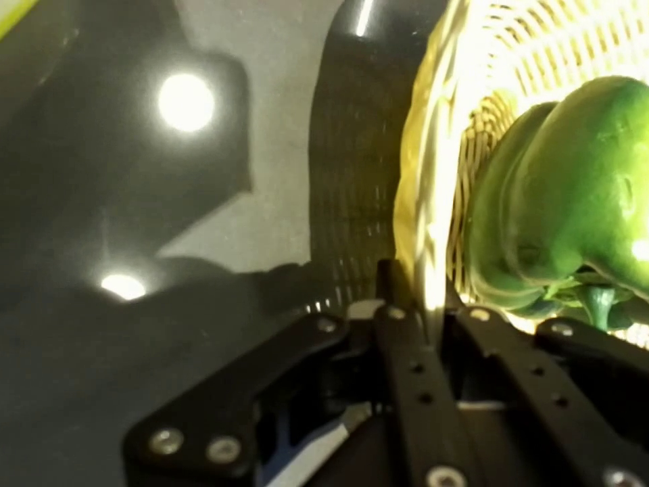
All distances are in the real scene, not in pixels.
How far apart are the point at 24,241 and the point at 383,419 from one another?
10.7 cm

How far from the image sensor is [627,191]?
0.14 meters

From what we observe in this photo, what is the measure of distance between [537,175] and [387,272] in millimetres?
58

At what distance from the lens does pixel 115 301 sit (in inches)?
5.86

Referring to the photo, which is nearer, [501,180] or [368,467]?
[368,467]

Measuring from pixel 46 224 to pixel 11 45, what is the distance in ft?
0.16

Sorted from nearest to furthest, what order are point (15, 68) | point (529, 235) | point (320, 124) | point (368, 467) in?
1. point (368, 467)
2. point (15, 68)
3. point (529, 235)
4. point (320, 124)

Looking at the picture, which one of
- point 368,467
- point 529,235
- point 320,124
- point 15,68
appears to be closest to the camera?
point 368,467

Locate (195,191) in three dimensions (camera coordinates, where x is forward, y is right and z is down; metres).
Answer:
(0.163, -0.042, -0.017)

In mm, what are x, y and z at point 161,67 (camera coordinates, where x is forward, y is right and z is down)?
(157, -51, -56)

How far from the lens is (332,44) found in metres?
0.20

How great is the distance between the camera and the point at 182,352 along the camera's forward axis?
0.16m

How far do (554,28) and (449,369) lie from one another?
0.15m

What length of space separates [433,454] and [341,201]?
0.13 meters

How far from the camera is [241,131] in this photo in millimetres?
173

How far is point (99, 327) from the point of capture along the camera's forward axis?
146 millimetres

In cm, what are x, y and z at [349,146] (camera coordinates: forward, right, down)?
(20.0, 1.0, -3.9)

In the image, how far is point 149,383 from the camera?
0.506ft

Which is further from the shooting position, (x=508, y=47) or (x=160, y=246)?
(x=508, y=47)

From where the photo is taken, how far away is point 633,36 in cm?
20.7

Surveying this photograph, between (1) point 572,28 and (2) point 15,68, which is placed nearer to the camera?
(2) point 15,68

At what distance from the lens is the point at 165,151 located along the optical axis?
0.516ft

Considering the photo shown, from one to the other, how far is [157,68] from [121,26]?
0.59 inches
